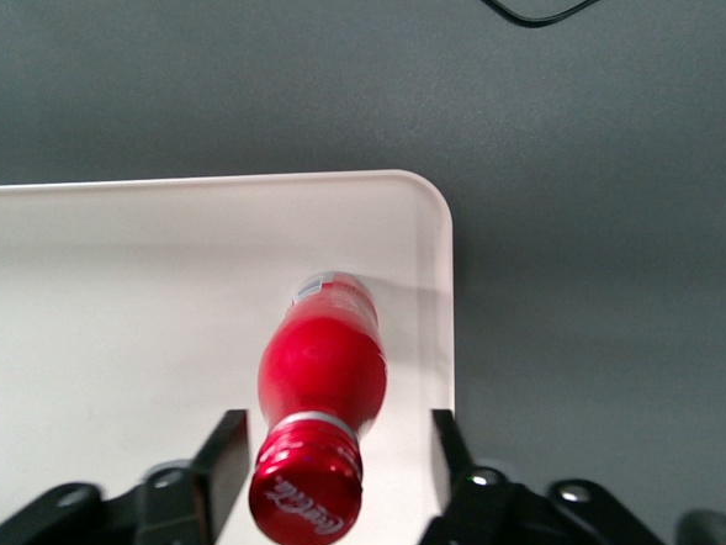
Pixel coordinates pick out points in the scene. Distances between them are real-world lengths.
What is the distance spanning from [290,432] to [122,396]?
0.689 ft

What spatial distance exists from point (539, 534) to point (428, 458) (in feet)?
0.703

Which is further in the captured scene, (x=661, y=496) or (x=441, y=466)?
(x=661, y=496)

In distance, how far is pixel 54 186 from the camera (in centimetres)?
26.4

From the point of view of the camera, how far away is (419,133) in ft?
0.885

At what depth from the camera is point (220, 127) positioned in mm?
265

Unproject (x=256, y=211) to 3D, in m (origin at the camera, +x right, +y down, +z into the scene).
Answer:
(-0.061, -0.035, 0.272)

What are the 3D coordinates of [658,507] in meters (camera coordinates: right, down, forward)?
(0.197, 0.157, 0.315)

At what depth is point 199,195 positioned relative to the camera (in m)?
0.270

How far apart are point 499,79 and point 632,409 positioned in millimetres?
223

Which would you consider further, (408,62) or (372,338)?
(408,62)

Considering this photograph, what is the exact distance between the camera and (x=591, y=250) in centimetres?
28.5

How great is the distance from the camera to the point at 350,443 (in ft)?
0.400

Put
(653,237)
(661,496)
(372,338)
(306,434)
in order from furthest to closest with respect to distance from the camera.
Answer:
(661,496)
(653,237)
(372,338)
(306,434)

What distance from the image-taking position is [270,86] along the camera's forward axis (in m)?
0.263

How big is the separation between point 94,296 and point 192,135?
0.111 m

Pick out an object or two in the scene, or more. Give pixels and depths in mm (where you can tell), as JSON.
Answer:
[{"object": "tray", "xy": [111, 291], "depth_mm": 276}, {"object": "bottle", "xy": [321, 372], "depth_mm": 148}, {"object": "black cable", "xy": [536, 22]}]

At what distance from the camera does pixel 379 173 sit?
0.268 meters
